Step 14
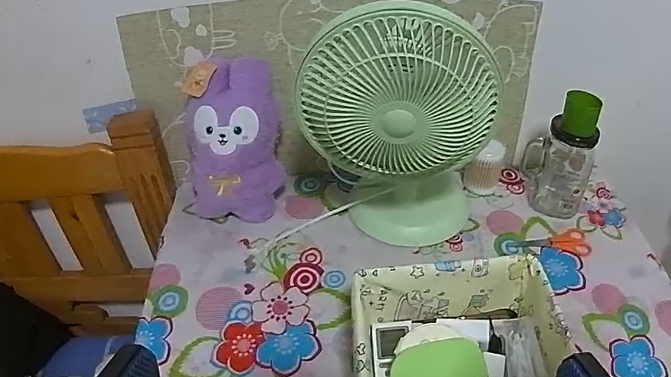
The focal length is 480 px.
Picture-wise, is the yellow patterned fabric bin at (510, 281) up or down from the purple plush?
down
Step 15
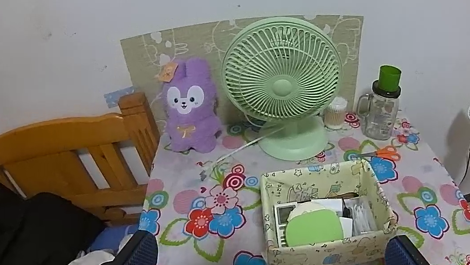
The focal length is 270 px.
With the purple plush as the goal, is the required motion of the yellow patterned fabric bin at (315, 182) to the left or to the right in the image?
left
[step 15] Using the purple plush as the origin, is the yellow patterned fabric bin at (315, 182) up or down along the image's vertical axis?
down
